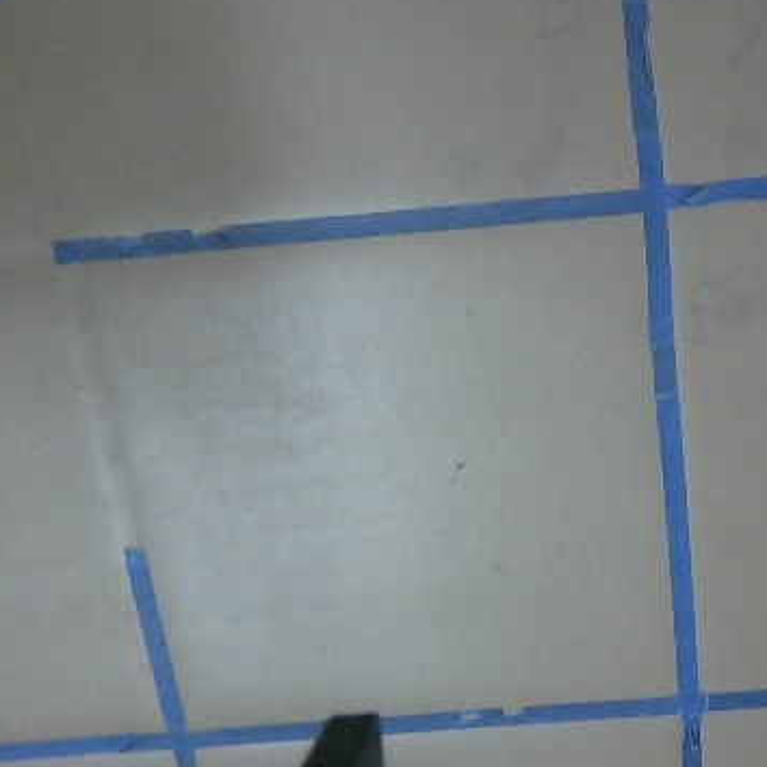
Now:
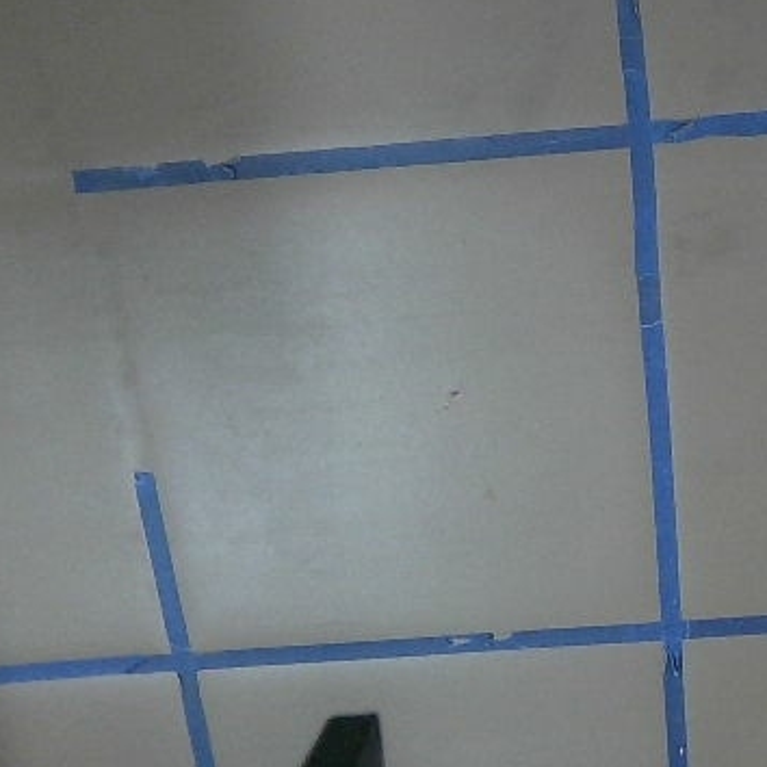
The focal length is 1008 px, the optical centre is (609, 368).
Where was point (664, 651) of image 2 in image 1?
[681, 725]
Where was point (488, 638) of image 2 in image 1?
[498, 713]
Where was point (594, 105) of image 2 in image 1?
[605, 169]
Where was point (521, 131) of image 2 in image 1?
[527, 196]
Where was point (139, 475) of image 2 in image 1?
[130, 552]
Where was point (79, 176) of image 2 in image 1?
[59, 247]
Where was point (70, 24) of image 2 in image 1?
[47, 89]
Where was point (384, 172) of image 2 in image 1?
[383, 240]
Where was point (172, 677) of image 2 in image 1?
[168, 755]
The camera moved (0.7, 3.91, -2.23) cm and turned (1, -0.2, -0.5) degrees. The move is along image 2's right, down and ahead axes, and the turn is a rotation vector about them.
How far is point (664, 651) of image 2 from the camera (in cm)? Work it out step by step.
Same point in image 1: (681, 725)
Lens distortion: small
With the camera's turn undone = (681, 725) rotated by (-1, 0.2, 0.5) degrees = (682, 746)
Parallax in y = 746 - 651 = 95 px
Pixels from centre = 746 - 368 = 378 px
Depth = (focal length * move down - pixels from centre * move ahead) / parallax = (1008 * 3.91 - 378 * (-2.23)) / 95 = (3941.28 - (-842.94)) / 95 = 4784.22 / 95 = 50.4 cm
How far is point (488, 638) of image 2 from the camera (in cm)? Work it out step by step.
Same point in image 1: (498, 713)
Lens distortion: small
With the camera's turn undone = (498, 713) rotated by (-1, 0.2, 0.5) degrees = (498, 732)
Parallax in y = 732 - 638 = 94 px
Pixels from centre = 732 - 368 = 364 px
Depth = (focal length * move down - pixels from centre * move ahead) / parallax = (1008 * 3.91 - 364 * (-2.23)) / 94 = (3941.28 - (-811.72)) / 94 = 4753 / 94 = 50.6 cm
